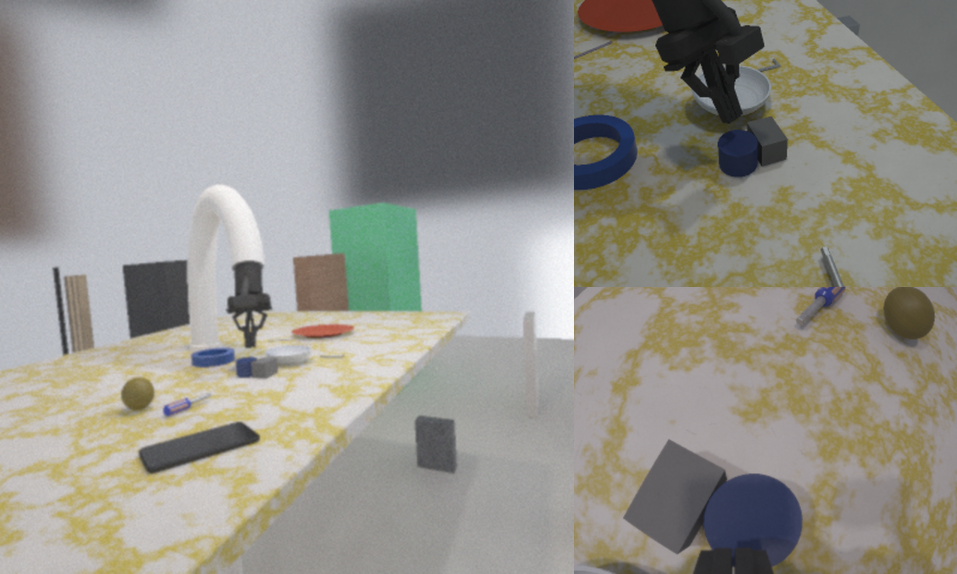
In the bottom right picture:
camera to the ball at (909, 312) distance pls About 0.172 m
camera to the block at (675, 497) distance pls About 0.103 m
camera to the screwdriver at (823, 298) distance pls About 0.197 m
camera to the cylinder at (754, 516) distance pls About 0.104 m
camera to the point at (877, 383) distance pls About 0.185 m
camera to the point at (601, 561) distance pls About 0.110 m
